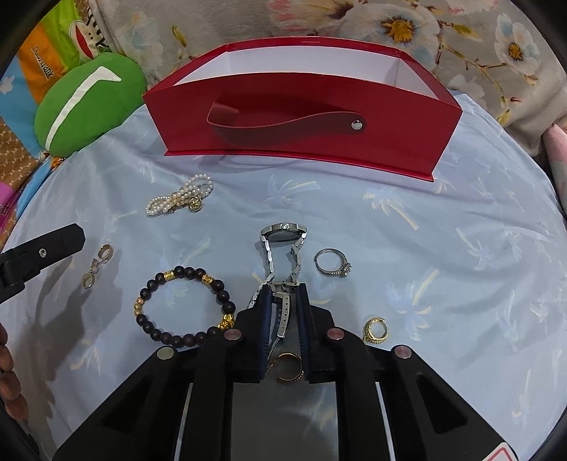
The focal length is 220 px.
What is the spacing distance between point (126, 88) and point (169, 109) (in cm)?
42.7

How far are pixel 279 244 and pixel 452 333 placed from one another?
13.6 centimetres

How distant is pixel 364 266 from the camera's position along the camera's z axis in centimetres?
13.8

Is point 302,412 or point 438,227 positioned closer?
point 302,412

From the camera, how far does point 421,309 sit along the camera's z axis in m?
0.116

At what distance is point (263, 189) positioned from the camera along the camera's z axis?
18.5cm

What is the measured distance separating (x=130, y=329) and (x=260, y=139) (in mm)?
179

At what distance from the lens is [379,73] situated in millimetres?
283

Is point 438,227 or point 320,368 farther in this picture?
point 438,227

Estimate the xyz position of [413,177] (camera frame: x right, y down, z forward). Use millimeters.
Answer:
(135, -64, 196)

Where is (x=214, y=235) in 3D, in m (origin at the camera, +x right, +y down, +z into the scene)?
(-0.051, -0.002, 0.155)

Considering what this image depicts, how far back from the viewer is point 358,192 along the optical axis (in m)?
0.181

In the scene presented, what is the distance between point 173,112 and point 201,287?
188 millimetres

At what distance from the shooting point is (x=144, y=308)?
0.122 meters

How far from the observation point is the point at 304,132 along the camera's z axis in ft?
0.561

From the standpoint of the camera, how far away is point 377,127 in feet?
0.544

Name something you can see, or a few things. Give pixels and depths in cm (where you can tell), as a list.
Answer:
- thin gold hoop earring (288, 367)
- chunky gold huggie earring (376, 329): 11.2 cm
- stone (333, 262): 14.1 cm
